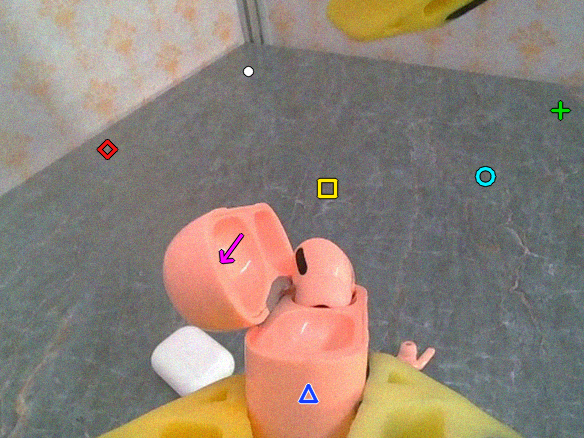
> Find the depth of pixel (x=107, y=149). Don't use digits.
Sixty centimetres.
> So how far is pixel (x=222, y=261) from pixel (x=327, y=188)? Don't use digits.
Forty-two centimetres.
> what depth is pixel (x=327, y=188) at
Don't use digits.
Forty-nine centimetres.
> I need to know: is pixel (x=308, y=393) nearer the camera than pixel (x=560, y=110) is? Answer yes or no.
Yes.
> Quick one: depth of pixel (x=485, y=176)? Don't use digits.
Forty-seven centimetres.
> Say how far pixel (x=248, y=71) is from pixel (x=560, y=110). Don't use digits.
Forty-six centimetres.
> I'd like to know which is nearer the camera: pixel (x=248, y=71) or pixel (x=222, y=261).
Pixel (x=222, y=261).
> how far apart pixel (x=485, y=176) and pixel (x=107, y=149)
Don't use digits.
Forty-seven centimetres.
